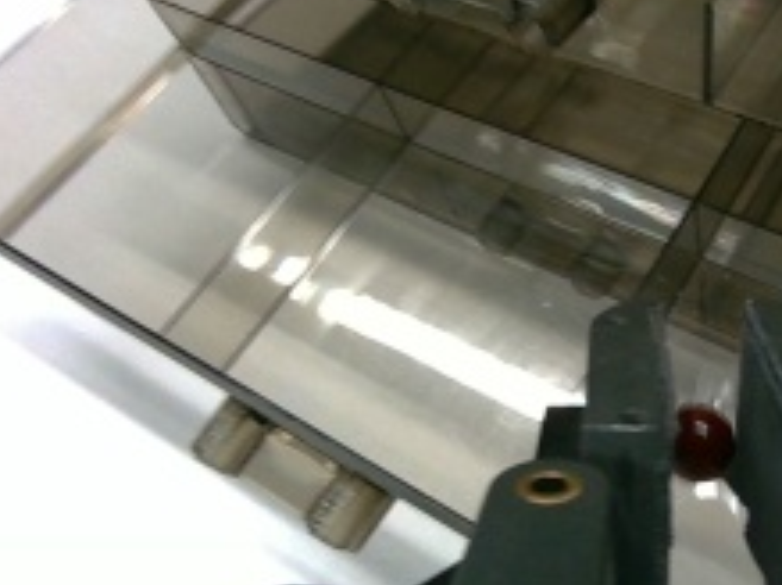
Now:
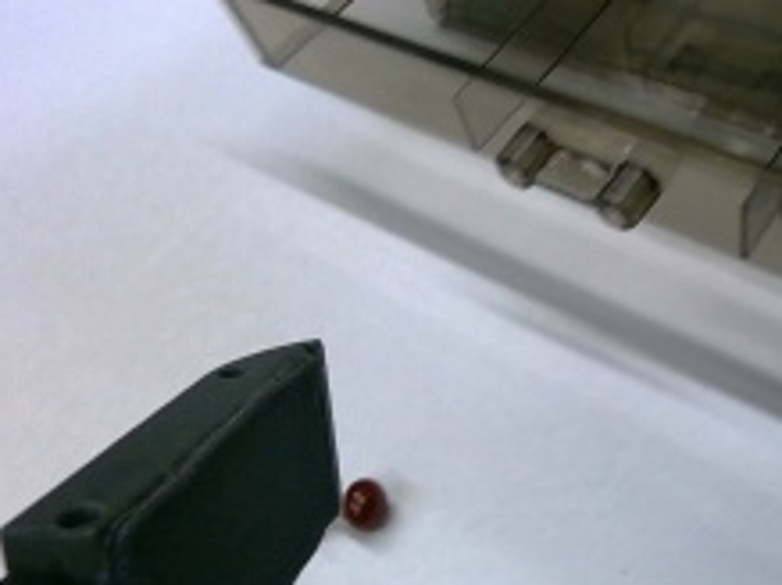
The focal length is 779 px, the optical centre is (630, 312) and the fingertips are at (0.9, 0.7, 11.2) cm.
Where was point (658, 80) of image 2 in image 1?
[474, 237]
